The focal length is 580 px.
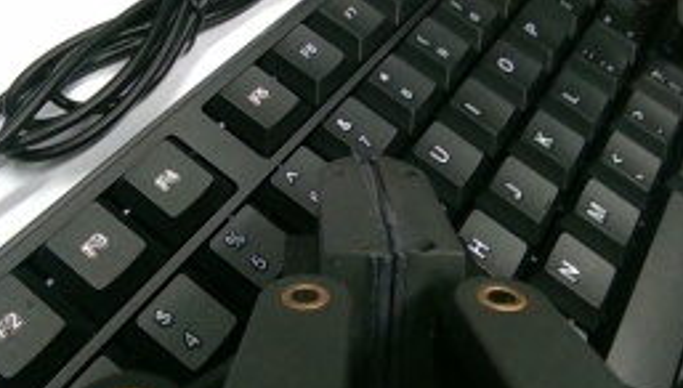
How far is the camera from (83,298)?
0.103 m

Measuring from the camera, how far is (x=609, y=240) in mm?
136

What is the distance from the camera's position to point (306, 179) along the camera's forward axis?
4.83 inches

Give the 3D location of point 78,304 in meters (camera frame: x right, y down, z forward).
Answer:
(-0.048, 0.020, 0.104)

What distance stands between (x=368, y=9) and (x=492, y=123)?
0.044 m

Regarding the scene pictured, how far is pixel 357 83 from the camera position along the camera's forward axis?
143 millimetres

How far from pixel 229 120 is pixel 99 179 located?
31 mm

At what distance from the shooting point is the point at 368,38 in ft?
0.480

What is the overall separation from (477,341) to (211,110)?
0.284 feet

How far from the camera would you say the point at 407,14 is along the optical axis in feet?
0.524

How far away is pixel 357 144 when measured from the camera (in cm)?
13.0

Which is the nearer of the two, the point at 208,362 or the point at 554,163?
the point at 208,362

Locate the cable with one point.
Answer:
(139, 19)

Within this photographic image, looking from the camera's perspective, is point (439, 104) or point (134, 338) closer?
point (134, 338)

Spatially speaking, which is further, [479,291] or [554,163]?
[554,163]

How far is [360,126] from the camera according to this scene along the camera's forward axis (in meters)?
0.133

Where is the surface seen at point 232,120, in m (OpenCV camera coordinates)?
(-0.025, -0.017, 0.129)

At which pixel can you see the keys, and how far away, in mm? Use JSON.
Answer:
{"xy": [495, 75], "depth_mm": 152}

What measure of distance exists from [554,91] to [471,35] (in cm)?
2.7
